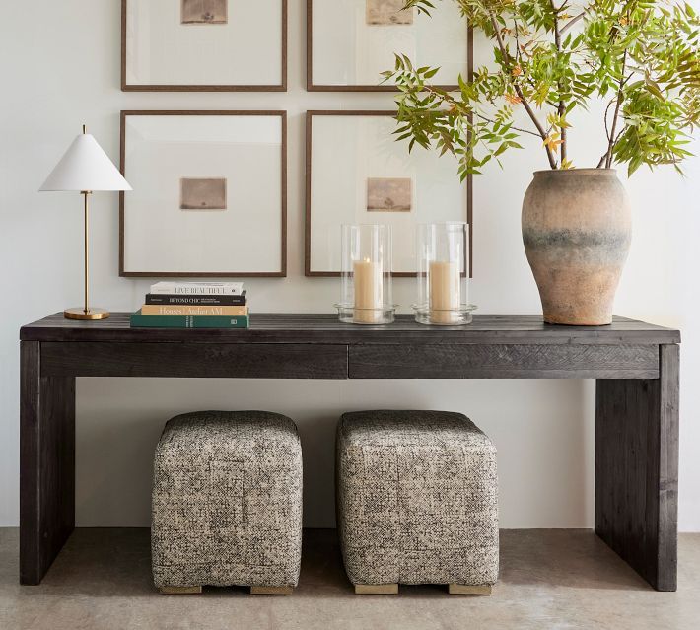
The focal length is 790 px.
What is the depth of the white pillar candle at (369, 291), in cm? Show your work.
Edge pixels: (368, 259), (368, 323)
Physical span ≈ 18.4 cm
Apparent span = 323 − 259 = 64 px
Distance = focal length × physical span / apparent span = 790 × 18.4 / 64 = 227.1 cm
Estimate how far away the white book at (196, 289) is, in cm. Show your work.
Edge pixels: (150, 287), (244, 289)
Physical span ≈ 26.1 cm
Apparent span = √((244 − 150)² + (289 − 287)²) = 94 px
Distance = focal length × physical span / apparent span = 790 × 26.1 / 94 = 219.4 cm
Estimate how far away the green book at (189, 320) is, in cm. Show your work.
Edge pixels: (129, 319), (248, 321)
Physical span ≈ 32.5 cm
Apparent span = √((248 − 129)² + (321 − 319)²) = 119 px
Distance = focal length × physical span / apparent span = 790 × 32.5 / 119 = 215.8 cm
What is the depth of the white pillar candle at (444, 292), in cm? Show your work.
Edge pixels: (444, 261), (444, 324)
Physical span ≈ 17.9 cm
Apparent span = 324 − 261 = 63 px
Distance = focal length × physical span / apparent span = 790 × 17.9 / 63 = 224.5 cm
